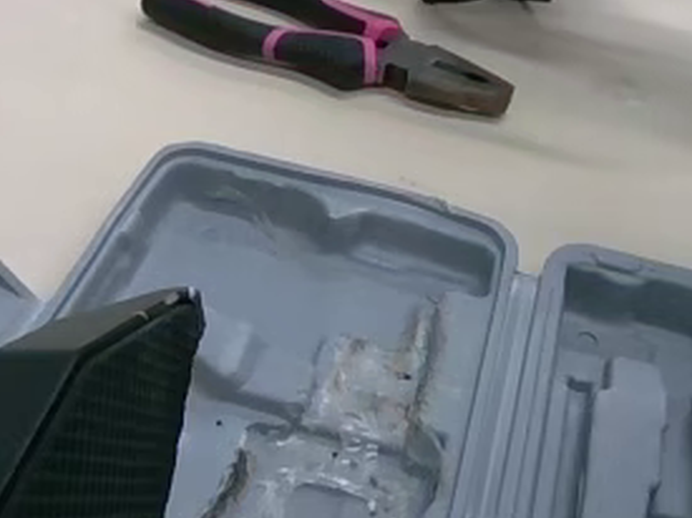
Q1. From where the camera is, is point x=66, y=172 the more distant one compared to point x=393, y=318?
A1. yes

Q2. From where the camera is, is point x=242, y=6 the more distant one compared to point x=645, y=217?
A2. yes

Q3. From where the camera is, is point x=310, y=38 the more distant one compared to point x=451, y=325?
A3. yes

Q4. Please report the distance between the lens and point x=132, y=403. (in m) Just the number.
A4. 0.086

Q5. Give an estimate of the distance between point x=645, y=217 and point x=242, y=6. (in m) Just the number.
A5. 0.200

